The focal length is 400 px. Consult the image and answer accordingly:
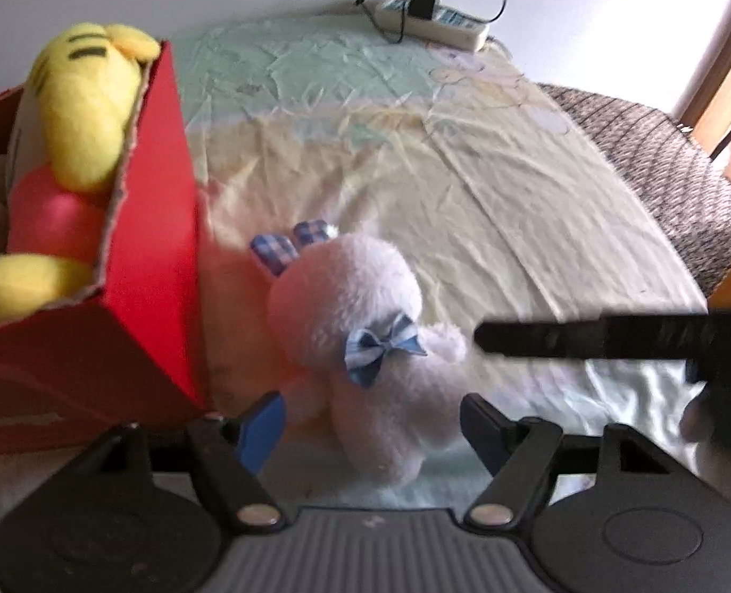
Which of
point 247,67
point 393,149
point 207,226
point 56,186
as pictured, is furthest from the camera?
point 247,67

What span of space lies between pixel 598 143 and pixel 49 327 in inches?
32.79

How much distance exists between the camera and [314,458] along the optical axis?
0.191 meters

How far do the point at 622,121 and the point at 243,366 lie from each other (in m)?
0.958

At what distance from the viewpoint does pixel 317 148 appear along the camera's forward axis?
323 millimetres

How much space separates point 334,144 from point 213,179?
0.355 ft

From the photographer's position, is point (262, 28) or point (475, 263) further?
point (262, 28)

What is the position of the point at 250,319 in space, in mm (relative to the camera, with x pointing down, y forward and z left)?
(14, 230, 69)

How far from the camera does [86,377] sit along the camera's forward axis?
0.116 metres

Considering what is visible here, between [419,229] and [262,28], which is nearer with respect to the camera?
[419,229]

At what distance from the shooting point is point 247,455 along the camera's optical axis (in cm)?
10.2

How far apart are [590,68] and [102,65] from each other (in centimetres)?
99.1

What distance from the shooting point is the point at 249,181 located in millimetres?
296

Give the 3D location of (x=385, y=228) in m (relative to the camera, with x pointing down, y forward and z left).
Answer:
(-0.049, 0.281, -0.015)

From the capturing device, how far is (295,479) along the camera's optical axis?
18.4 centimetres

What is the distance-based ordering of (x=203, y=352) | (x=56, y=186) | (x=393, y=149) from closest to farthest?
(x=56, y=186) → (x=203, y=352) → (x=393, y=149)

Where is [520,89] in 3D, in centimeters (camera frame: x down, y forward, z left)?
(-27.5, 44.0, -20.2)

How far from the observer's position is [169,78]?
0.615ft

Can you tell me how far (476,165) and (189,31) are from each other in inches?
19.48

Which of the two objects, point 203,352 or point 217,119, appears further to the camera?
point 217,119

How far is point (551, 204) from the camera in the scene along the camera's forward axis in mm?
318

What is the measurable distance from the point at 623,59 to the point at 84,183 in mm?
1091

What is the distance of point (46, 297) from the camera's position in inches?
3.52
